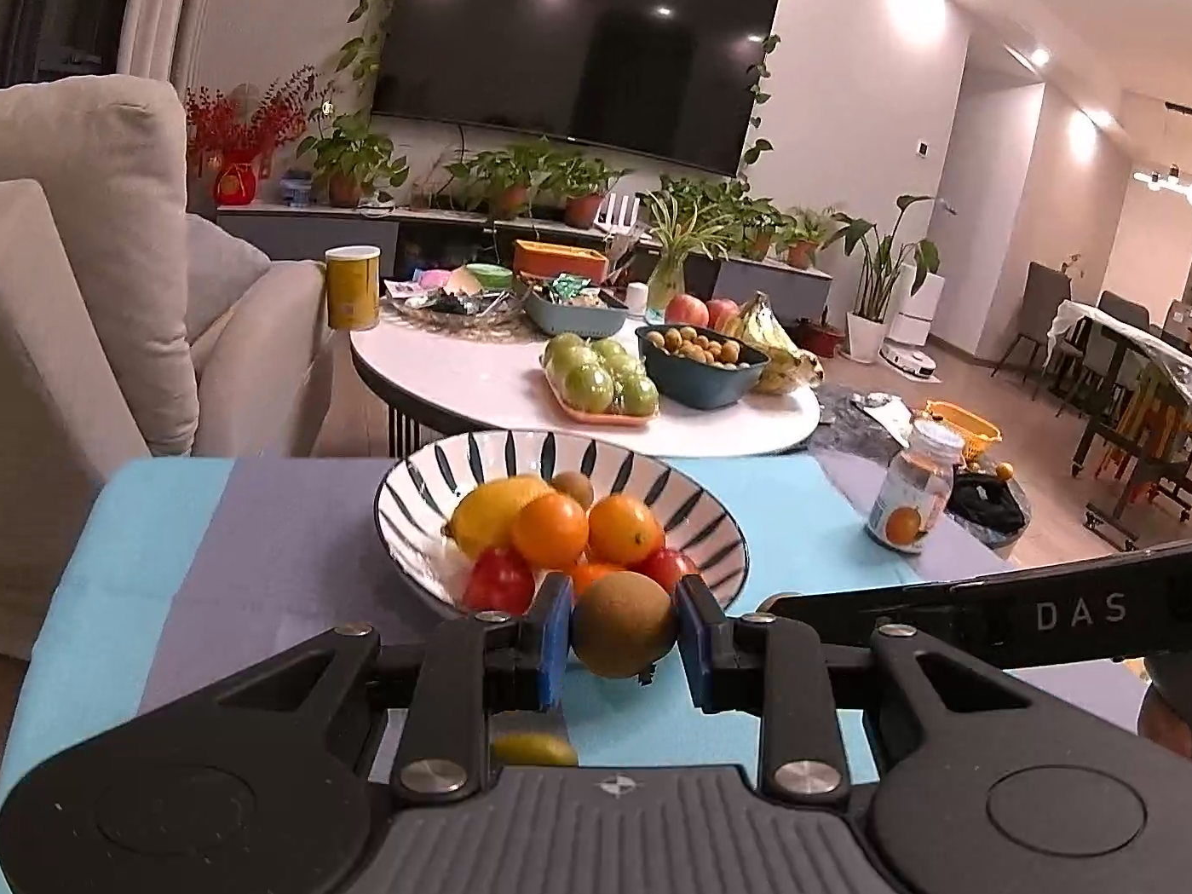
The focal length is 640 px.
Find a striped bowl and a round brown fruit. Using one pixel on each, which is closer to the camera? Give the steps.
Striped bowl: at (421, 491), depth ≈ 31.4 cm
Round brown fruit: at (624, 625), depth ≈ 13.1 cm
Compare the depths: 13.1 < 31.4
Closer: round brown fruit
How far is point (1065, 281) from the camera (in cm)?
339.8
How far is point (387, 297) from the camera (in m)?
1.010
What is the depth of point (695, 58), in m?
2.383
